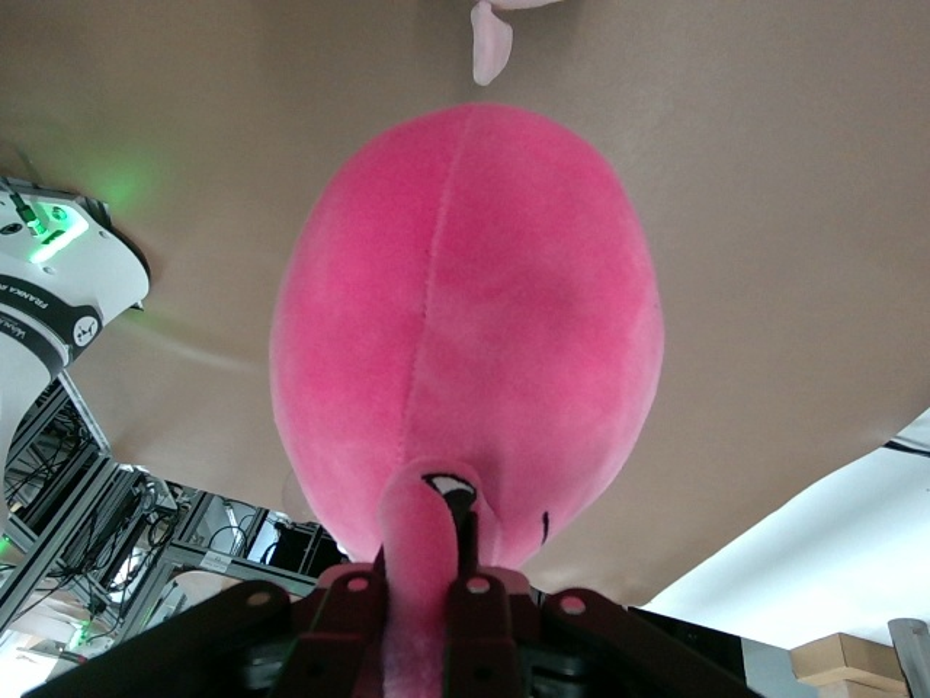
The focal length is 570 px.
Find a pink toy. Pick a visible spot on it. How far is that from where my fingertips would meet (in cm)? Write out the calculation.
Where the fingertips would meet: at (434, 568), depth ≈ 16.4 cm
Pink toy: at (467, 335), depth ≈ 17.4 cm
Forward = object depth - fingertip depth = 17.4 - 16.4 = 1.0 cm
Right of the fingertips ≈ 1.0 cm
Down from the fingertips ≈ -6.8 cm
Straight-line distance = sqrt(forward^2 + right^2 + down^2) = sqrt(1.0^2 + 1.0^2 + (-6.8)^2) = 6.9 cm
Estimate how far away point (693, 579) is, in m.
1.078
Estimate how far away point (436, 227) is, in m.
0.177
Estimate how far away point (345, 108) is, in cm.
51.5
